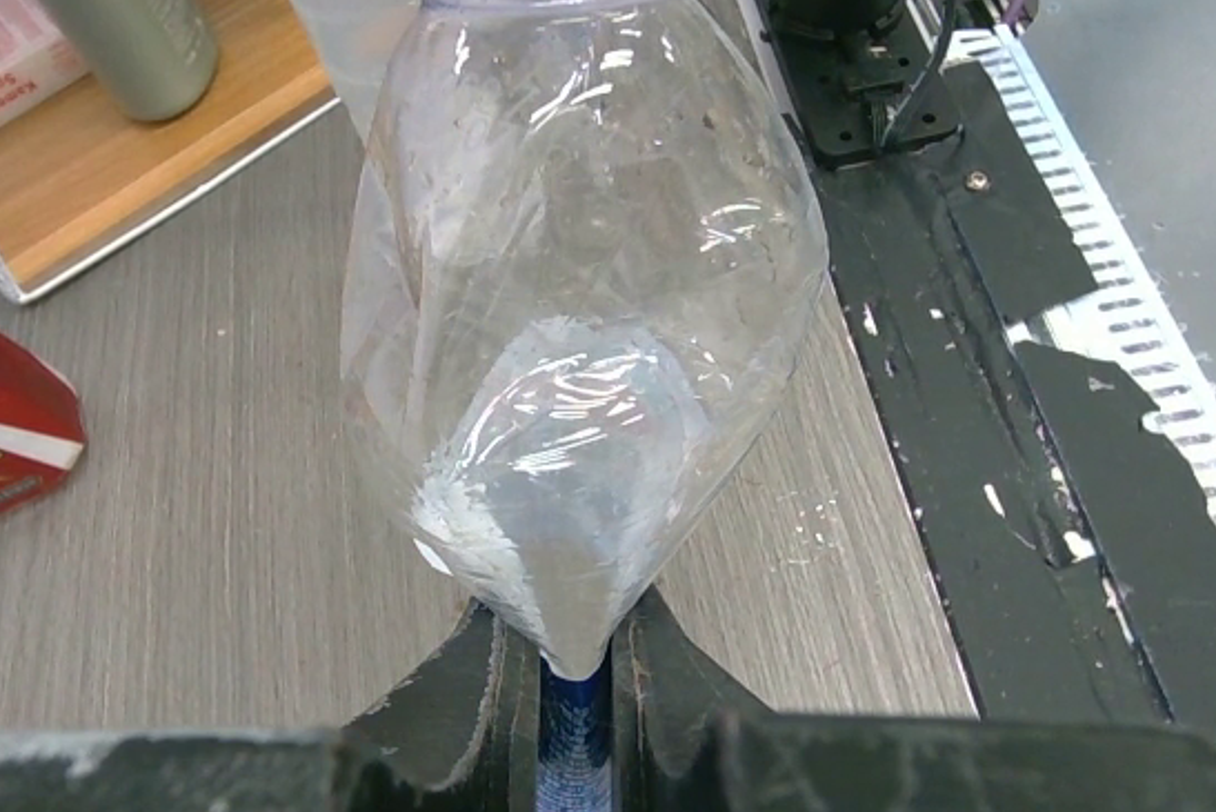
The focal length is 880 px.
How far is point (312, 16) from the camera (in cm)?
30.1
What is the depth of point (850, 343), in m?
0.377
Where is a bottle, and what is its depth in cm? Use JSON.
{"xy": [587, 248], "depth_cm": 9.7}
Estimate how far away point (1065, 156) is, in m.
0.403
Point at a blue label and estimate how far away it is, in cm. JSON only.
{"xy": [574, 733], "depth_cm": 12.2}
